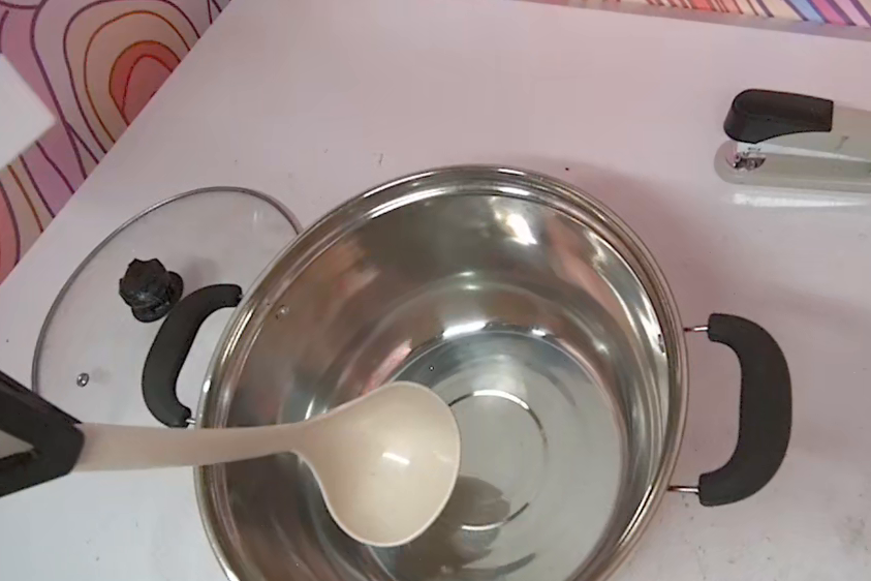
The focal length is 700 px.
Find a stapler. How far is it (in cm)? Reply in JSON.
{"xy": [800, 144], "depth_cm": 47.5}
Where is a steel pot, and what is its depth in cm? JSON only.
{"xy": [469, 282], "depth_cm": 46.7}
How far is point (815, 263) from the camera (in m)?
0.474
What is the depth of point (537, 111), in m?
0.605
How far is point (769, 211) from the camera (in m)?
0.502
